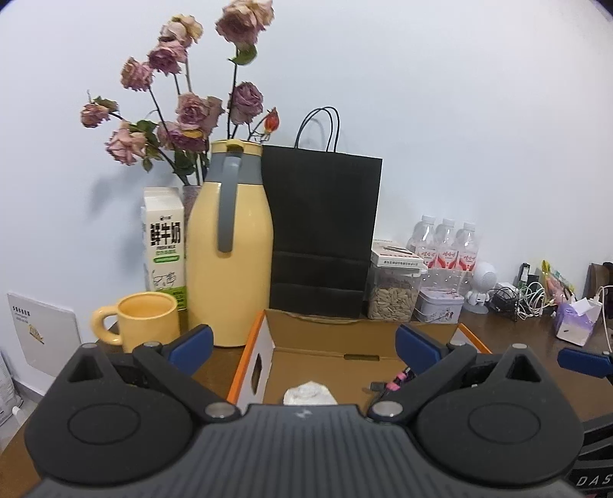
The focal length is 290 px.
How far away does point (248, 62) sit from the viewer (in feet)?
1.065

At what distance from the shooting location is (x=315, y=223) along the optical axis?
0.539 meters

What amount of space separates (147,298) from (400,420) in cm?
43.6

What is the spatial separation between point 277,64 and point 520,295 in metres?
0.889

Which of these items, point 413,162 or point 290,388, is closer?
point 290,388

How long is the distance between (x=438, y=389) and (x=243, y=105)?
0.457m

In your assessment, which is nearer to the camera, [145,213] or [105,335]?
[105,335]

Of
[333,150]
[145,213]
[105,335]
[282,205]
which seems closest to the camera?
[105,335]

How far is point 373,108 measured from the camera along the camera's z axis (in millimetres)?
590

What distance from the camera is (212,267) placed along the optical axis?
1.280 feet

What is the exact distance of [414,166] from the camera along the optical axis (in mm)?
629

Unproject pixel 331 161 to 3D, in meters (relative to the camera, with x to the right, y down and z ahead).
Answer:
(0.051, -0.177, 0.513)

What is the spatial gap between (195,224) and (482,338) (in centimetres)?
60.1

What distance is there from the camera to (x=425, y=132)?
1.997ft

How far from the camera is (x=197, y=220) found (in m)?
0.391

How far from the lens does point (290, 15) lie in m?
0.517

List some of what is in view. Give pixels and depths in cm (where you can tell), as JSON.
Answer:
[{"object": "yellow mug", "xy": [148, 318]}, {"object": "yellow thermos jug", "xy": [230, 249], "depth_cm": 37.6}, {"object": "brown wooden tabletop", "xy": [511, 327], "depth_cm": 57.0}, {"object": "black paper bag", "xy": [322, 230], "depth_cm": 54.2}]

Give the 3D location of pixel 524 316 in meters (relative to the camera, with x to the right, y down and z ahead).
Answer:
(0.626, 0.172, 0.624)
